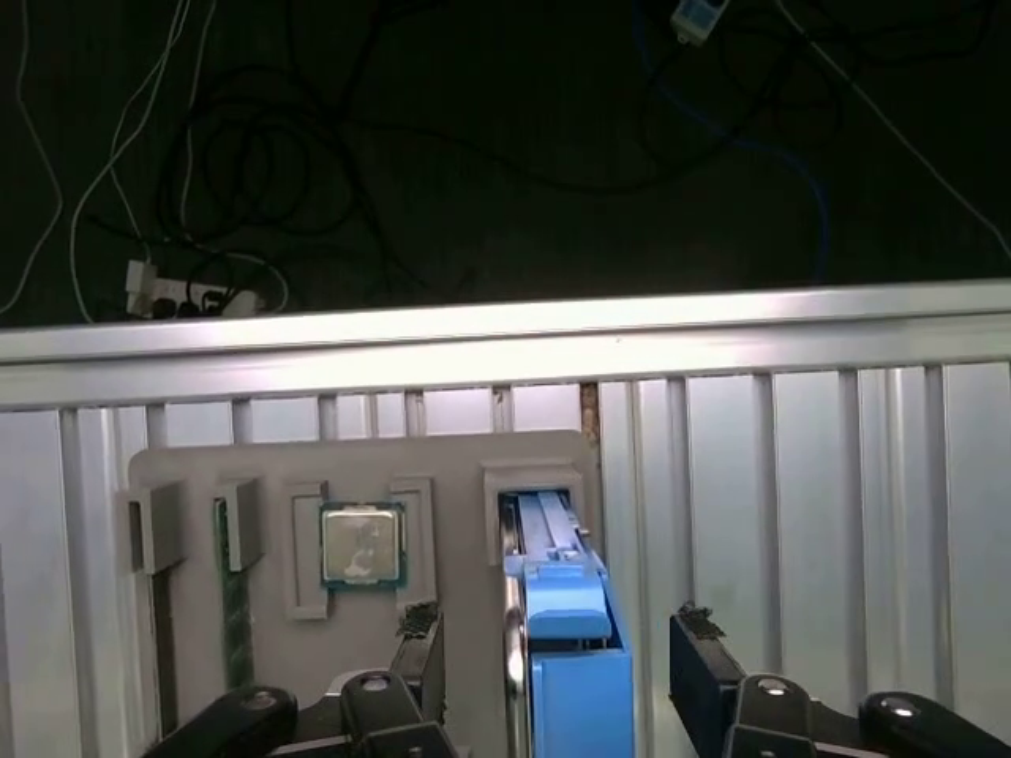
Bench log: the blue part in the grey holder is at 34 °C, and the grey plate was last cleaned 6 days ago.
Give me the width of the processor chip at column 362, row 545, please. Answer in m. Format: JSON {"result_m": 0.035}
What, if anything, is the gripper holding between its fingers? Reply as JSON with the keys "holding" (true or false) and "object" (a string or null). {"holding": false, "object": null}
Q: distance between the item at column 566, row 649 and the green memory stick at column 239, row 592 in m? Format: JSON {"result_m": 0.189}
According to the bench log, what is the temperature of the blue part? 34 °C
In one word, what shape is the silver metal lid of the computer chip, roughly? square
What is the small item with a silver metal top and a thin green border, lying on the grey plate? a computer processor (CPU)
